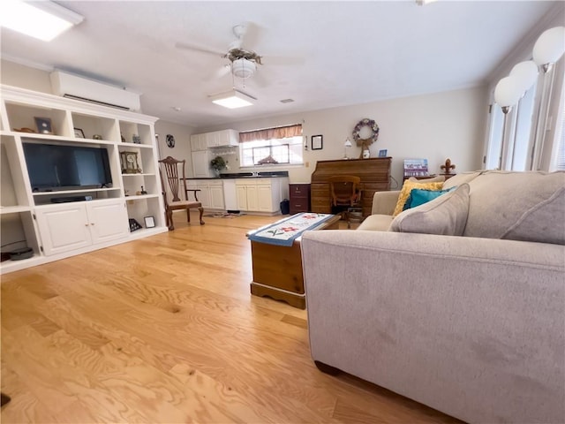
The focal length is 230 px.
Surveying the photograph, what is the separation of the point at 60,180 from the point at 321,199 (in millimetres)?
3676

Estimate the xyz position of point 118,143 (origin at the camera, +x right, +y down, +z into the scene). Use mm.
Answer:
(-2213, -925, 3084)

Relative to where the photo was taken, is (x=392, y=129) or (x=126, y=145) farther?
(x=392, y=129)

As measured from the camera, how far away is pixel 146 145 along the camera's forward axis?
11.2 feet

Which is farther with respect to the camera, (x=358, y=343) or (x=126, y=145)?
(x=126, y=145)

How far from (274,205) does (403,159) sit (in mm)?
2589

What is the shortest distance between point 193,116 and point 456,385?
566cm

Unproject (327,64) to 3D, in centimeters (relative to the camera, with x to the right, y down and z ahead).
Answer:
(54, -179, 276)

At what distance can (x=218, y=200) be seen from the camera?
17.5 feet

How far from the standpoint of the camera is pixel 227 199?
5.21 m

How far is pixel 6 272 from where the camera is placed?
221 cm

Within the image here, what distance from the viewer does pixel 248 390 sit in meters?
0.94

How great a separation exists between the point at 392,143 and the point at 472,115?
1218 mm

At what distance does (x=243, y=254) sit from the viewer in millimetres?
2492

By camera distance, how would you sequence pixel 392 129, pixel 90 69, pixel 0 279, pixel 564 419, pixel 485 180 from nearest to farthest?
pixel 564 419
pixel 485 180
pixel 0 279
pixel 90 69
pixel 392 129

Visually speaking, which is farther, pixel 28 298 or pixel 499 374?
pixel 28 298

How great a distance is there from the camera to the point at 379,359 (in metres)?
0.82

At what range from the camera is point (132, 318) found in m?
1.43

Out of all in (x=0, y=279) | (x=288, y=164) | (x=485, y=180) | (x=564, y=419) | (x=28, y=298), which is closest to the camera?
(x=564, y=419)

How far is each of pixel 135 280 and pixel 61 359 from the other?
0.86 metres

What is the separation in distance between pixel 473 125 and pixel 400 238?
172 inches

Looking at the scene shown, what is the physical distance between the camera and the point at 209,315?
4.73ft

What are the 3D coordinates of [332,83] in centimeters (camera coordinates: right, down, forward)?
(74, -191, 339)
